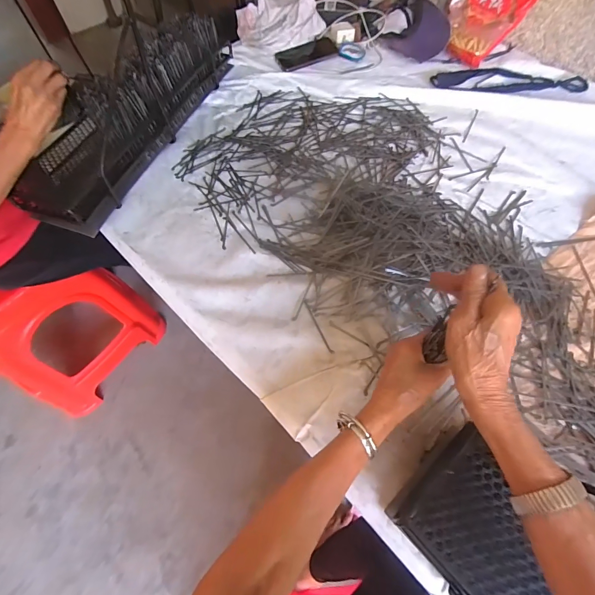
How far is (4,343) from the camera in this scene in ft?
2.543

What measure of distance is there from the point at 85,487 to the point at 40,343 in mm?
455

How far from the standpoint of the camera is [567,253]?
0.613 meters

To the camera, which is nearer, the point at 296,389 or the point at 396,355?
the point at 396,355

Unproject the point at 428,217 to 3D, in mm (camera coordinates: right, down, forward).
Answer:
(246, -151, 647)

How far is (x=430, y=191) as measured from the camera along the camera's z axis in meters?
0.686

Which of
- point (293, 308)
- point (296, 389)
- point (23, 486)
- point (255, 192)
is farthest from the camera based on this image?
point (23, 486)

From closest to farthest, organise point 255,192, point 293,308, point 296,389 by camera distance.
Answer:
point 296,389 → point 293,308 → point 255,192

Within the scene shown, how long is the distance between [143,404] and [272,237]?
2.474ft

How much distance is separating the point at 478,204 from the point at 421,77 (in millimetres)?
414

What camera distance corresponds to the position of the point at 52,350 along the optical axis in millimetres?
1136

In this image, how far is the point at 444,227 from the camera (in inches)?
25.20

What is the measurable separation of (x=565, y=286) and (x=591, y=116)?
478 mm

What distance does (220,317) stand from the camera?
554mm

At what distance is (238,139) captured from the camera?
767 millimetres

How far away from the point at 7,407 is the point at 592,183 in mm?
1692

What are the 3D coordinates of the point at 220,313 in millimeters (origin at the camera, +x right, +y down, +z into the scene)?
(-125, 26, 557)

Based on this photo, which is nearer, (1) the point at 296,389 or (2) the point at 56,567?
(1) the point at 296,389

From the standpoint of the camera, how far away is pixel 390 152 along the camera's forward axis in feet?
2.429

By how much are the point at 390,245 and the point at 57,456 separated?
3.604ft

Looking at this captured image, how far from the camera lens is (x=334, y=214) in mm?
647

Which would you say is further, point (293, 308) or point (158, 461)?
point (158, 461)

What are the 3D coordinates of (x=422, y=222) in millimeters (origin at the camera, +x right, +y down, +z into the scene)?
(231, -139, 635)
